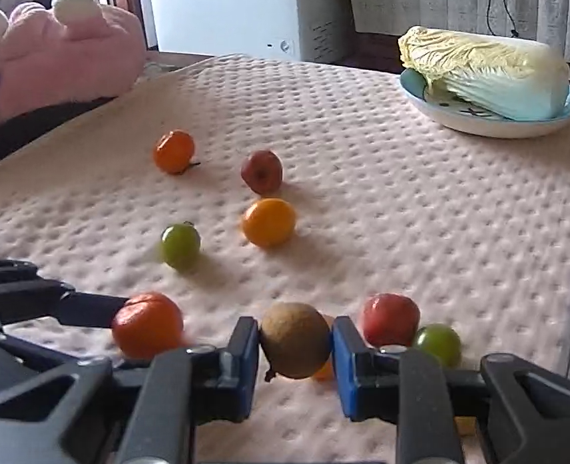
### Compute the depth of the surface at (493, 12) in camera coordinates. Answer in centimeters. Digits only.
152.8

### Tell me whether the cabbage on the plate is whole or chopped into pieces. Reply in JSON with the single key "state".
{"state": "whole"}

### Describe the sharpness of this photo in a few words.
Slightly soft, but objects are recognizable

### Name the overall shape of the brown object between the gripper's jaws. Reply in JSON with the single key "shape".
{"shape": "round"}

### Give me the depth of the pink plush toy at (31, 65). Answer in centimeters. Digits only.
51.8

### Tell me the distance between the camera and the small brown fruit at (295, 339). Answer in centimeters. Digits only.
13.7

